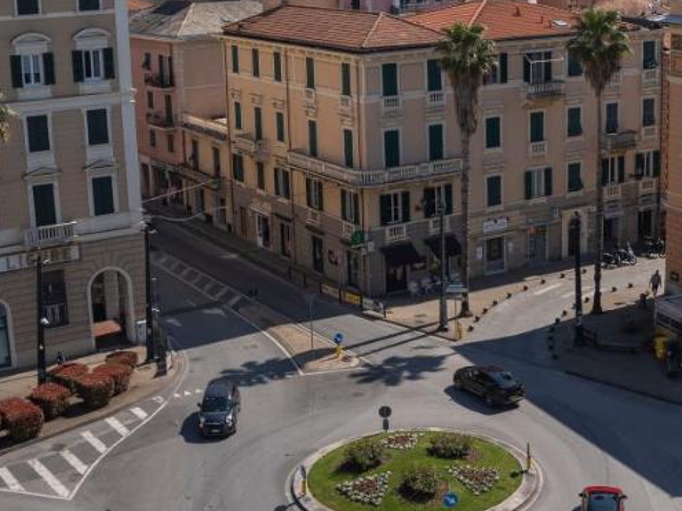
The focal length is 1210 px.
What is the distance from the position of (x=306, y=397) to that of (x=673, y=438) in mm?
15048

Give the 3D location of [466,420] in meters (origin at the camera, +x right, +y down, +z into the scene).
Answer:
(4.93, 6.44, 47.60)

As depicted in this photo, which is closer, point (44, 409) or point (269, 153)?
point (44, 409)

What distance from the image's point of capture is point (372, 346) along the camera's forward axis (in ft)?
187

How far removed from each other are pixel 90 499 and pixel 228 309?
21849 millimetres

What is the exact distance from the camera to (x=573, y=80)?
67.4 meters

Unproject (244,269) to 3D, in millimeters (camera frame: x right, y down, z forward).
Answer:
(-5384, 739, 70384)

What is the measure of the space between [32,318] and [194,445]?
40.2 feet

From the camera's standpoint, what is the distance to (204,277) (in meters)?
69.1

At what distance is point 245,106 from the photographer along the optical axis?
72756 millimetres

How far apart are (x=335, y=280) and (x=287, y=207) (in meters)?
5.99

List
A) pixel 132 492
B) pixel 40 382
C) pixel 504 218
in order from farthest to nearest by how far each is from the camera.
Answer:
pixel 504 218 > pixel 40 382 > pixel 132 492

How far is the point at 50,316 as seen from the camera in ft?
183

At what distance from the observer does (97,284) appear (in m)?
58.6

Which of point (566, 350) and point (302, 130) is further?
point (302, 130)

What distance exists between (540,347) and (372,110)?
1517cm

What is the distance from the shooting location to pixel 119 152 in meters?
55.7

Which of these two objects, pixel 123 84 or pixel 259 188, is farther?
pixel 259 188

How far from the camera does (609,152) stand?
69485mm

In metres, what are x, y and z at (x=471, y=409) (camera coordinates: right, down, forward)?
(5.27, 6.17, 48.80)

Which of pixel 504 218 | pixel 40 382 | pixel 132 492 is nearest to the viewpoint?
pixel 132 492

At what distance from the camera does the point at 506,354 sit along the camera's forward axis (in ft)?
181

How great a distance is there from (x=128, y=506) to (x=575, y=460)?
15.5m
